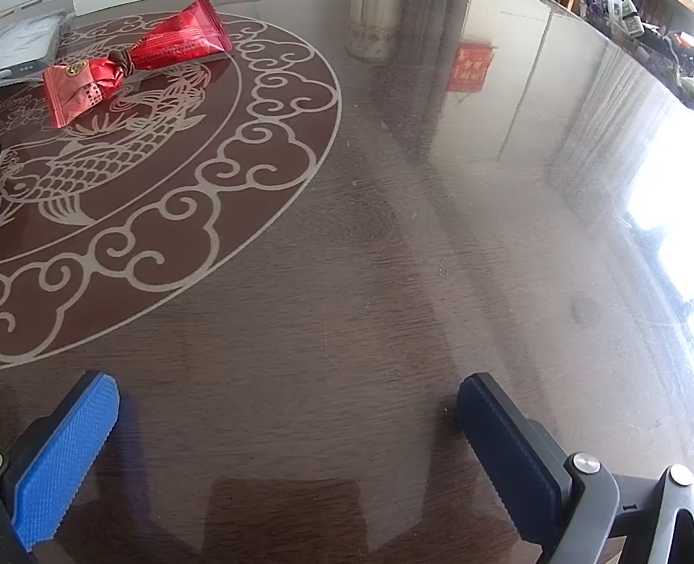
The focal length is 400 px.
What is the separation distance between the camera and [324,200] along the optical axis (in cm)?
16.2

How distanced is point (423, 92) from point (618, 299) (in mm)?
160

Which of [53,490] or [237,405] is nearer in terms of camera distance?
[53,490]

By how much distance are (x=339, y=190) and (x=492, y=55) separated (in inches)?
8.84

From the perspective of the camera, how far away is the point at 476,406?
0.11 m

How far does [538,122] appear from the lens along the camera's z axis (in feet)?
0.74

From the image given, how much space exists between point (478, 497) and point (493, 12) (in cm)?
47.1

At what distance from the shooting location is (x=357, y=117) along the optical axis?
7.80 inches

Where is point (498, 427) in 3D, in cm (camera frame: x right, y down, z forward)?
(4.0, 3.7, 9.4)

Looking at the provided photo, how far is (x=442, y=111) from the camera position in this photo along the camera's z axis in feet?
0.70

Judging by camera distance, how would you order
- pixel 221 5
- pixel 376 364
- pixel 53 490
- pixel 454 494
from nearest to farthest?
1. pixel 53 490
2. pixel 454 494
3. pixel 376 364
4. pixel 221 5

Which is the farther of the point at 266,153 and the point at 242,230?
the point at 266,153

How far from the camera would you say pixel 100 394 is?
94mm

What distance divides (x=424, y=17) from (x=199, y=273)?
12.76 inches

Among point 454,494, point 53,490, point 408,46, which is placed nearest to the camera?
point 53,490

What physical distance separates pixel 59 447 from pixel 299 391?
7.0 centimetres

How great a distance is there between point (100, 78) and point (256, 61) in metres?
0.10

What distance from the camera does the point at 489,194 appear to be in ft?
0.58

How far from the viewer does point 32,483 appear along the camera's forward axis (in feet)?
0.18

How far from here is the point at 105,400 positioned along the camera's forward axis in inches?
3.80

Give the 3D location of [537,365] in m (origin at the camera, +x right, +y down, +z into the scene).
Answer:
(0.070, 0.030, 0.133)

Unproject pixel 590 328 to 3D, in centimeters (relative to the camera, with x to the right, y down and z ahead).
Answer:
(10.2, 2.0, 14.4)

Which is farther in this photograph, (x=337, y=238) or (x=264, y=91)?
(x=264, y=91)
